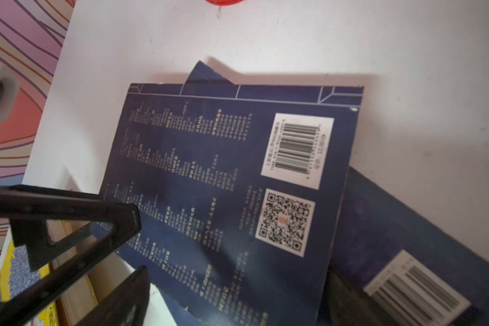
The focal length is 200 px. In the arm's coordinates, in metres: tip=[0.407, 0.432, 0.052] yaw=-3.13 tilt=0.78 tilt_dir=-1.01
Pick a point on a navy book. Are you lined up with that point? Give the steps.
Navy book: at (229, 158)
Going straight down, the gripper lands at: (251, 268)
Offset right in the image ≈ -0.013 m
Offset up in the image ≈ 0.058 m
Image right, in the arm's axes = (cos(yaw), sin(yaw)) = (cos(-3.13), sin(-3.13)) = (-1.000, -0.012)
Image up, in the arm's axes = (-sin(yaw), cos(yaw)) = (0.012, -1.000)
Move = offset right × image right + offset up × image up = -0.013 × (-1.000, -0.012) + 0.058 × (0.012, -1.000) = (0.014, -0.058) m
Goal = tip + move = (0.407, 0.432) + (0.014, -0.058) = (0.421, 0.374) m
Distance to move = √(0.014² + (-0.058)²) = 0.060 m
Lined up (within 0.02 m)? 0.060 ≥ 0.02, so no
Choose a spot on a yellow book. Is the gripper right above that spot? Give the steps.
Yellow book: at (18, 278)
Going straight down, the gripper lands at: (251, 268)
Offset right in the image ≈ -0.299 m
Offset up in the image ≈ -0.051 m
Image right, in the arm's axes = (cos(yaw), sin(yaw)) = (cos(-3.13), sin(-3.13)) = (-1.000, -0.012)
Image up, in the arm's axes = (-sin(yaw), cos(yaw)) = (0.012, -1.000)
Move = offset right × image right + offset up × image up = -0.299 × (-1.000, -0.012) + (-0.051) × (0.012, -1.000) = (0.298, 0.055) m
Goal = tip + move = (0.407, 0.432) + (0.298, 0.055) = (0.705, 0.487) m
Distance to move = √(0.298² + 0.055²) = 0.303 m
Lined up (within 0.02 m)? 0.303 ≥ 0.02, so no
